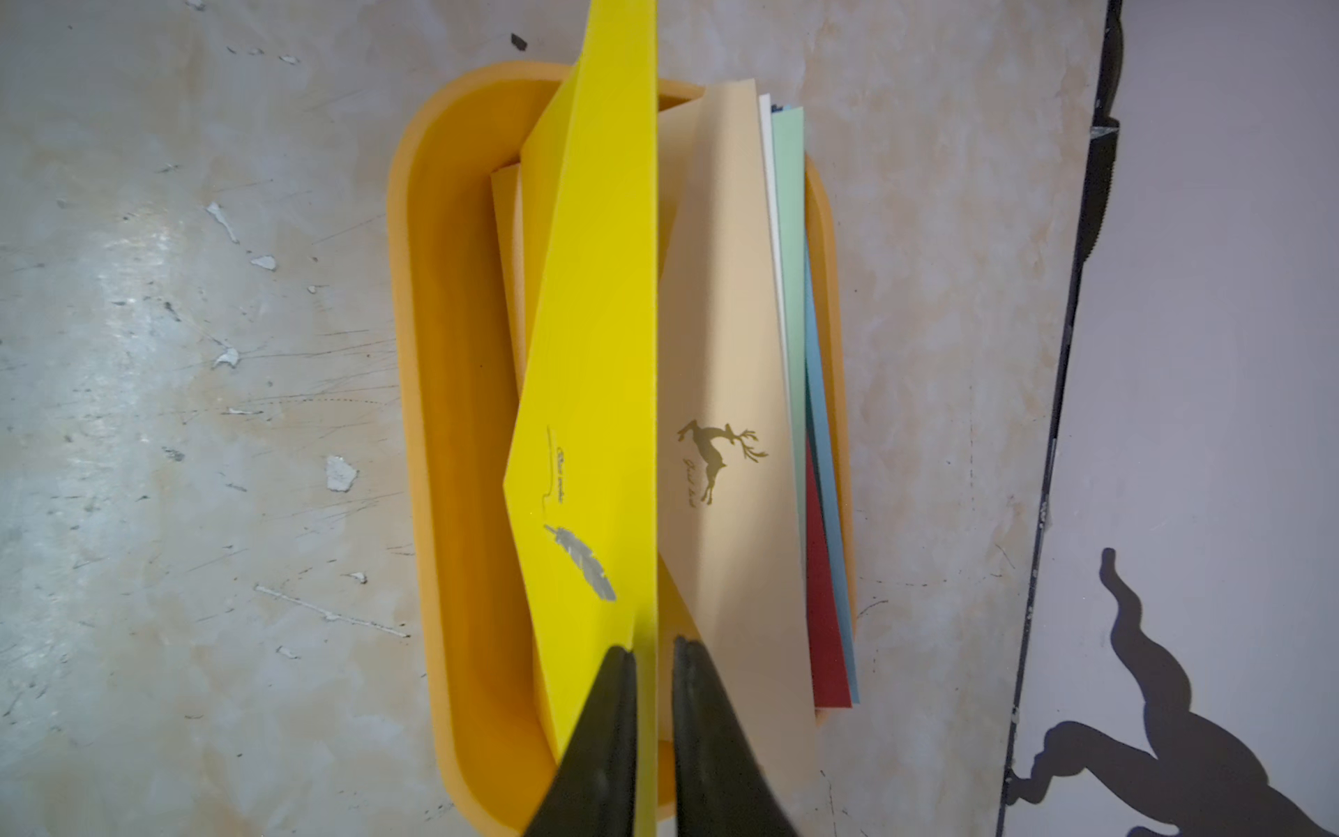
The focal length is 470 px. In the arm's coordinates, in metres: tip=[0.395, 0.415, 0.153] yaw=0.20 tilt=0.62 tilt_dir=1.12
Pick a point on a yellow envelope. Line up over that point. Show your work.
Yellow envelope: at (579, 483)
Where the gripper would land: (656, 669)
Error right in the image ≈ -0.009 m
Error up in the image ≈ 0.031 m
Image right, in the arm's axes = (cos(yaw), sin(yaw)) = (cos(0.20), sin(0.20)) = (0.980, 0.199)
Image up, in the arm's axes = (-sin(yaw), cos(yaw)) = (-0.199, 0.980)
Move = error right × image right + error up × image up = -0.009 × (0.980, 0.199) + 0.031 × (-0.199, 0.980) = (-0.015, 0.029) m
Goal = tip + move = (0.395, 0.415) + (-0.015, 0.029) = (0.380, 0.444) m
Distance to move = √((-0.015)² + 0.029²) = 0.033 m
Lined up to begin with (within 0.02 m)? 0.033 ≥ 0.02, so no
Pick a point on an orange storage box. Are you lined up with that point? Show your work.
Orange storage box: at (467, 132)
Where the gripper would land: (656, 669)
Error right in the image ≈ -0.036 m
Error up in the image ≈ 0.137 m
Image right, in the arm's axes = (cos(yaw), sin(yaw)) = (cos(0.20), sin(0.20)) = (0.980, 0.199)
Image up, in the arm's axes = (-sin(yaw), cos(yaw)) = (-0.199, 0.980)
Move = error right × image right + error up × image up = -0.036 × (0.980, 0.199) + 0.137 × (-0.199, 0.980) = (-0.063, 0.127) m
Goal = tip + move = (0.395, 0.415) + (-0.063, 0.127) = (0.332, 0.542) m
Distance to move = √((-0.063)² + 0.127²) = 0.142 m
Lined up (within 0.02 m)? 0.142 ≥ 0.02, so no
